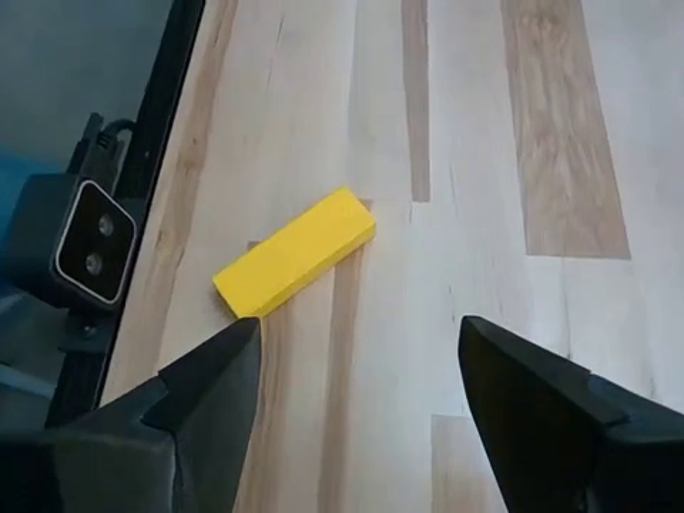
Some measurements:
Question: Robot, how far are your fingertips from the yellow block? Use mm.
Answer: 99 mm

